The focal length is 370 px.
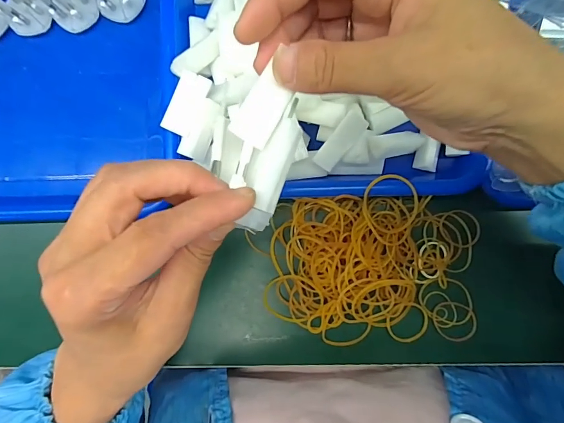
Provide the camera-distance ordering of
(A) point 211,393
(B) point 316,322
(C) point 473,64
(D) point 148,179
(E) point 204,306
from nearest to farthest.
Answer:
(C) point 473,64 → (D) point 148,179 → (A) point 211,393 → (B) point 316,322 → (E) point 204,306

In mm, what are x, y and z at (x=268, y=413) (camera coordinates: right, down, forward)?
(-8, 127, 235)

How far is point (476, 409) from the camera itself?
229 millimetres

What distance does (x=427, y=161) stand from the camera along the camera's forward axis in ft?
0.941

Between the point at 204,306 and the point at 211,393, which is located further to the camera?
the point at 204,306

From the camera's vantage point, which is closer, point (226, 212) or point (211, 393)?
point (226, 212)

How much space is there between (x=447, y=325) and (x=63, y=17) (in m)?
0.406

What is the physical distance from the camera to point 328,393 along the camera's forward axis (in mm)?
252

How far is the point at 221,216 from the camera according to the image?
6.01 inches

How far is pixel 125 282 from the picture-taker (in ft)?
0.474

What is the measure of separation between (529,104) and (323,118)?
0.154 m

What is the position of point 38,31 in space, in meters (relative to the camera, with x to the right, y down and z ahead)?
(-0.206, -0.153, 0.309)

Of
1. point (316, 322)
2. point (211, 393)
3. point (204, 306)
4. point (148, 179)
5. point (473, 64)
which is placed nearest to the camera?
point (473, 64)

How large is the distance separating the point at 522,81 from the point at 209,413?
25.1 cm

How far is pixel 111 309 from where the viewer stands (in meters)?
0.149

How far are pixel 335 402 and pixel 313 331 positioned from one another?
6.4 centimetres

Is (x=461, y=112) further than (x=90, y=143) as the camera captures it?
No

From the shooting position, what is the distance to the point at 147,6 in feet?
1.008

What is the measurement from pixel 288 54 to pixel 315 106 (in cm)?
12.1

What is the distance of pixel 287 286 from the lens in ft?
1.003

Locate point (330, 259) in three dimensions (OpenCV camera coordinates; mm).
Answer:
(37, 37, 288)

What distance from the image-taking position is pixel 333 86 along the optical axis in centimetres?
15.2

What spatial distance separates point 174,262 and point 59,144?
0.225 meters
